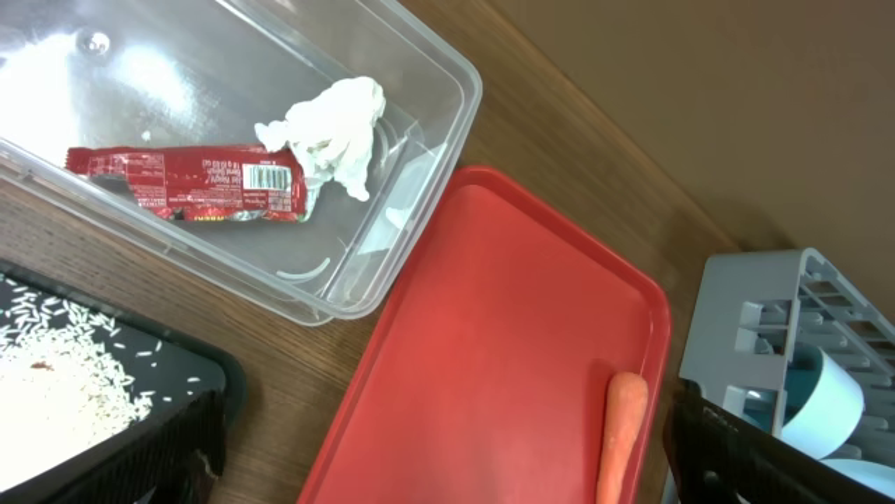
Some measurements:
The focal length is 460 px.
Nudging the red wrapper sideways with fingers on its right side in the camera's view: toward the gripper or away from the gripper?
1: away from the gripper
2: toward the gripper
1: away from the gripper
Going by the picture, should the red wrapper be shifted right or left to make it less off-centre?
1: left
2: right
2: right
